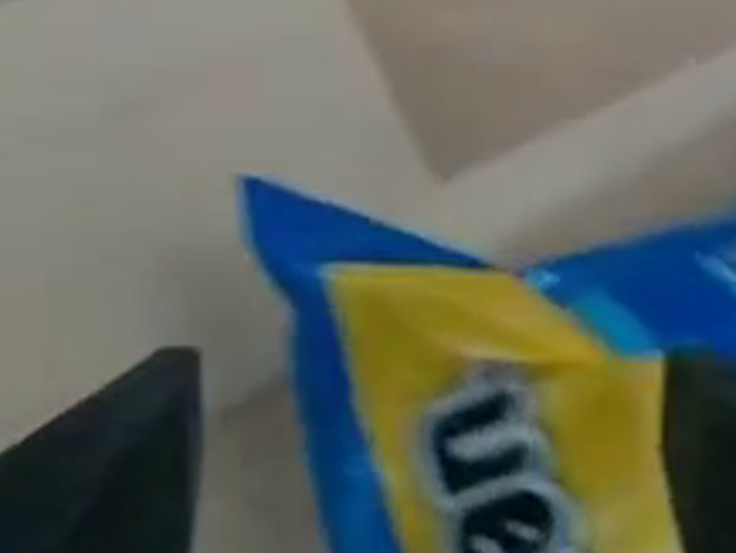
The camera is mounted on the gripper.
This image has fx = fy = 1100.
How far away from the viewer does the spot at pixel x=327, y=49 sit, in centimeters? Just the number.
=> 15.8
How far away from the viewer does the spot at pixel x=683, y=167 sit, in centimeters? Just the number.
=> 17.4
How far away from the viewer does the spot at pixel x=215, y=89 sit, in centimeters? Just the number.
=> 15.3
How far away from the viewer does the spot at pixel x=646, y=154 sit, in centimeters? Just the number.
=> 17.3
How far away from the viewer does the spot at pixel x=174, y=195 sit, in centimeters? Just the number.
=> 15.0
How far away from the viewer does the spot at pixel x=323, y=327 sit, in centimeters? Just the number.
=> 12.5
